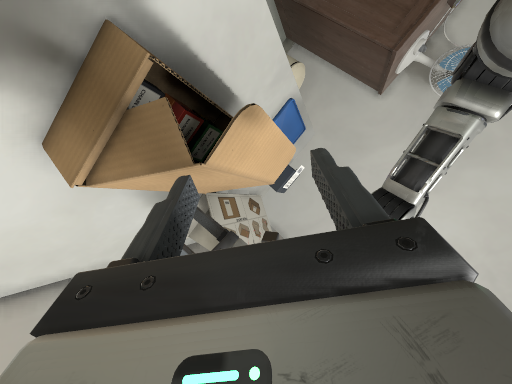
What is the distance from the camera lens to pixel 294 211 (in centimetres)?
153.9

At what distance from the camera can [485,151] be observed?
1.184m

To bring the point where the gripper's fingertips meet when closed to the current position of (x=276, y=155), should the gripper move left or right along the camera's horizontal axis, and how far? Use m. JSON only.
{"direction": "right", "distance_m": 0.031}

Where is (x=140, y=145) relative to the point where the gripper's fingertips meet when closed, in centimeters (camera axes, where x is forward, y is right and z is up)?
(5.0, -10.3, 3.1)

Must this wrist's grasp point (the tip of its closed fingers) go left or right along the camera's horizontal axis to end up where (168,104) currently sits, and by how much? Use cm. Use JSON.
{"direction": "left", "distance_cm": 7.3}

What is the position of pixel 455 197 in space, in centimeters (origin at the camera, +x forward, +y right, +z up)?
(122.2, 110.8, -3.1)

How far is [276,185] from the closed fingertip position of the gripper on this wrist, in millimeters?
715

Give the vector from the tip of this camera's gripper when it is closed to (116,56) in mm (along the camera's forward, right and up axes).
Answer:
(50, -125, 113)

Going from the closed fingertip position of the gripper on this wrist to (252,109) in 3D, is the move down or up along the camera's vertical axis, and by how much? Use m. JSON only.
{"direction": "up", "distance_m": 0.057}

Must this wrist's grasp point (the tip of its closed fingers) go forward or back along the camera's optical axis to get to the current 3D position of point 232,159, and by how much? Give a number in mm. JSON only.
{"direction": "forward", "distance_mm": 59}

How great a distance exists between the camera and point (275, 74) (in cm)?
46.9

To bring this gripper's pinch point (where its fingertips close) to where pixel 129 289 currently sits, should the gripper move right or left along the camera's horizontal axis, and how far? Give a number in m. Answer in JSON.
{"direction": "left", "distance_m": 0.033}

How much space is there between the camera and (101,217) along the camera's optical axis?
0.382 metres

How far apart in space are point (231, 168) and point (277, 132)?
72 millimetres

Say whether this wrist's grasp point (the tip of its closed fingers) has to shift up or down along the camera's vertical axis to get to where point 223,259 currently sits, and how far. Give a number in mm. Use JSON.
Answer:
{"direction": "down", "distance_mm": 32}

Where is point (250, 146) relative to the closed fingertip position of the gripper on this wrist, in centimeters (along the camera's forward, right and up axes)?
(7.1, -0.3, 3.4)

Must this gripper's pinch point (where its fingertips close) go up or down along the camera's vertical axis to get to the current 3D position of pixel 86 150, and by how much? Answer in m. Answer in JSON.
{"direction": "up", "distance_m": 0.028}

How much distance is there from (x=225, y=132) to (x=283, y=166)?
0.610ft

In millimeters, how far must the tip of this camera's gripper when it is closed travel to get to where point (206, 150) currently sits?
261

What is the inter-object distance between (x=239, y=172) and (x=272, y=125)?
2.40 inches
